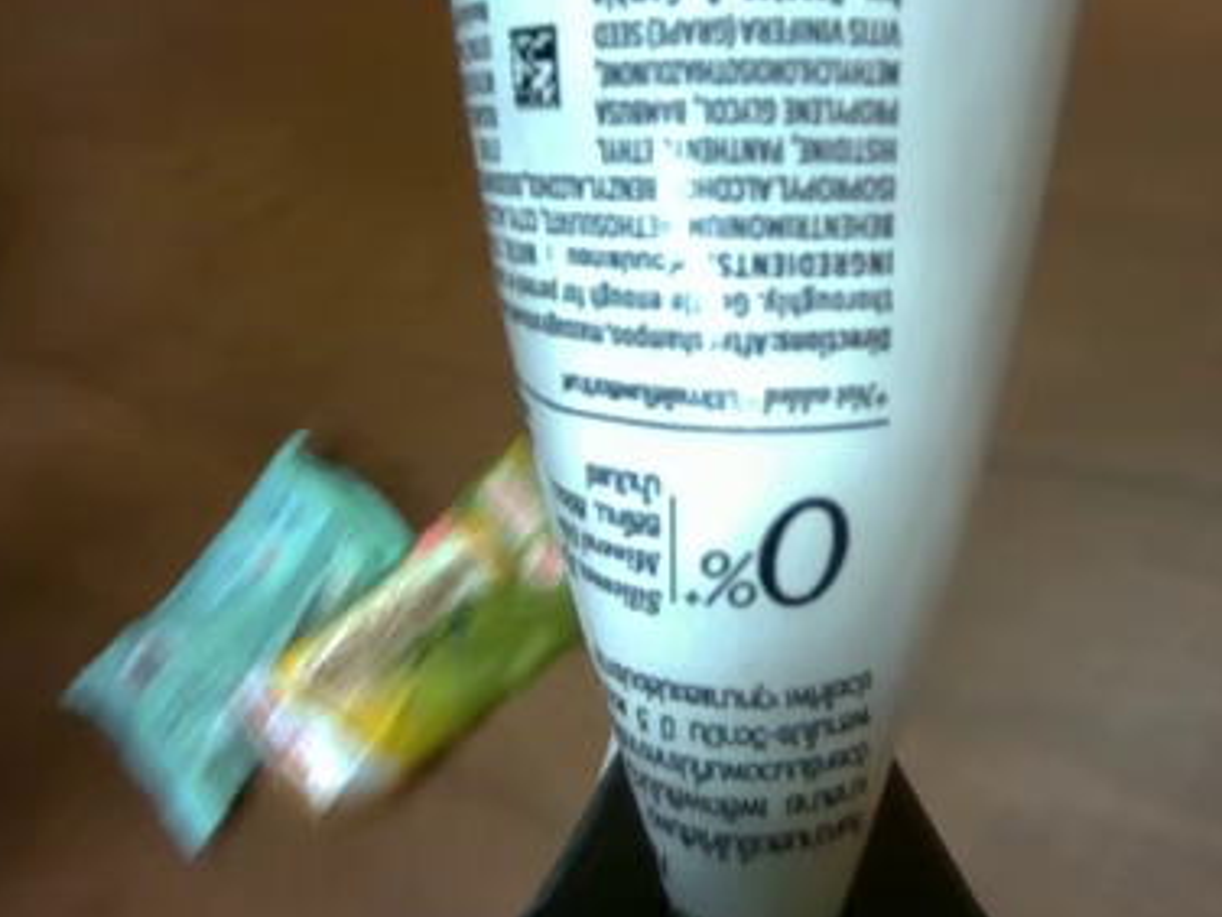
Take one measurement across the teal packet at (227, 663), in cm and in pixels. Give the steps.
Real span ~ 12.8 cm
Edges: (134, 768), (378, 494)
Span in pixels = sqrt((378 - 134)**2 + (768 - 494)**2) = 367 px
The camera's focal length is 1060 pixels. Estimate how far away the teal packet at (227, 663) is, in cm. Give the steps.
Distance from the camera = focal length * real span / span in pixels = 1060 * 12.8 / 367 = 37.0 cm
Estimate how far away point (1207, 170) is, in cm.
42.3
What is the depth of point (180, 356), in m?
0.470
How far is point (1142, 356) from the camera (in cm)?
39.5
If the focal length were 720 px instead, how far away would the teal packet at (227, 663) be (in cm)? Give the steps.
Distance from the camera = focal length * real span / span in pixels = 720 * 12.8 / 367 = 25.1 cm
